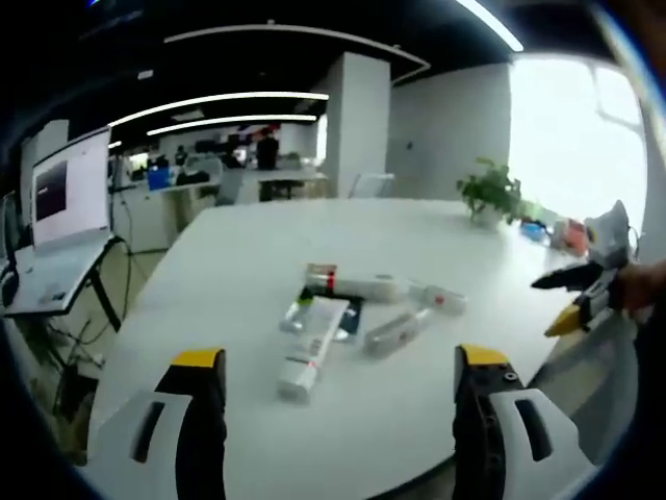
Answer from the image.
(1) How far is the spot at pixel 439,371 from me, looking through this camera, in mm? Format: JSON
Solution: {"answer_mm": 247}
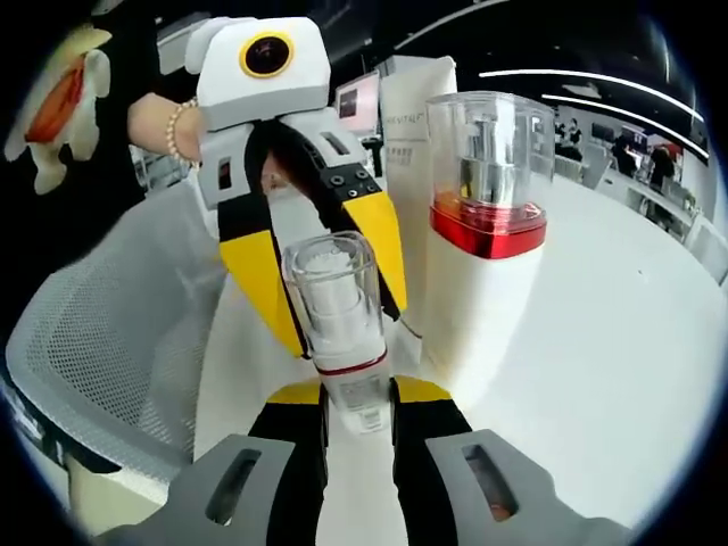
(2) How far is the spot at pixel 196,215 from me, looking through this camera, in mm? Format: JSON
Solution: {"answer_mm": 360}
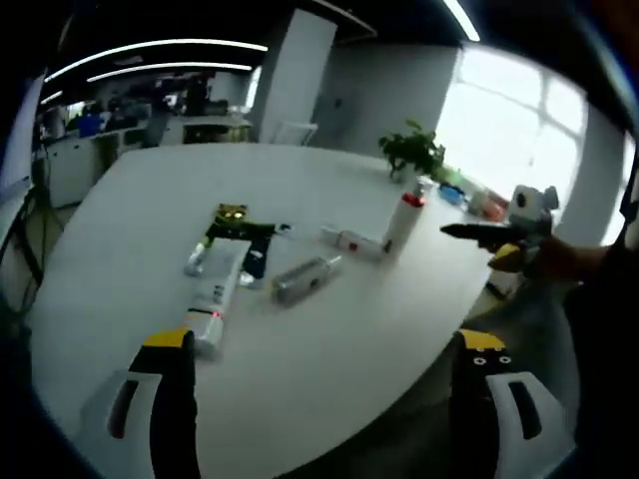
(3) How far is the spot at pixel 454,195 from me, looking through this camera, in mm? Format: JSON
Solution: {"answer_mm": 1063}
